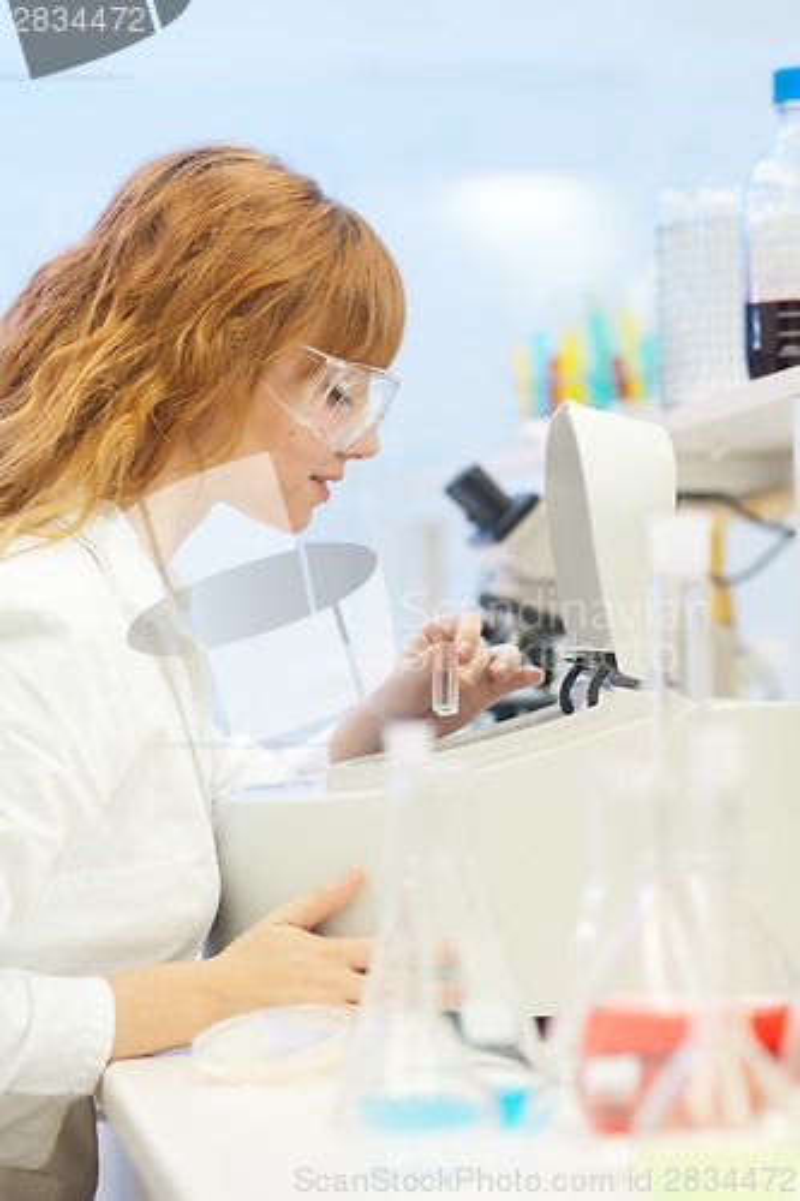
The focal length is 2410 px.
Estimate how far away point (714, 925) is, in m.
0.991
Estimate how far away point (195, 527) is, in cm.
153.1
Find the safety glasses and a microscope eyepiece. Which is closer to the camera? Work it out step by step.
Safety glasses: pixel (337, 397), depth ≈ 150.9 cm
Microscope eyepiece: pixel (488, 503), depth ≈ 239.7 cm
Compare the depths: 150.9 < 239.7
Answer: safety glasses
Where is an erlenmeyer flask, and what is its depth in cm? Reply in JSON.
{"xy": [409, 983], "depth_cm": 105.8}
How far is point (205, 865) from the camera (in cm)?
140.3
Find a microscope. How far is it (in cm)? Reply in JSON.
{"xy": [512, 580], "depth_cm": 252.9}
